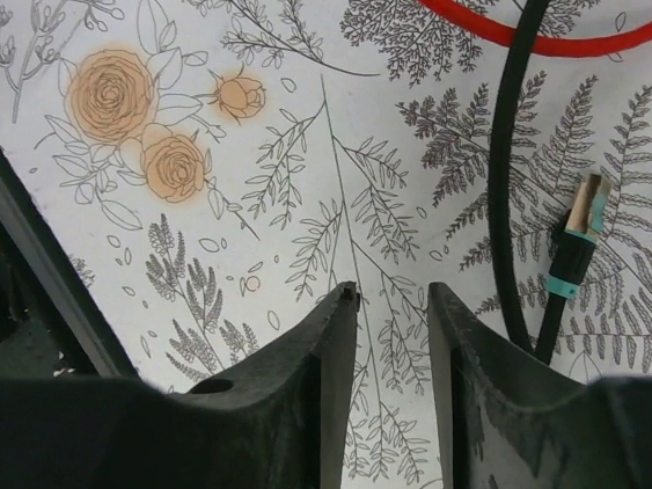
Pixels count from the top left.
the flowery cloth near (234, 104) L/R of the jaws:
left
forward fingertip travel left to the flowery cloth near (234, 104):
3.3 inches
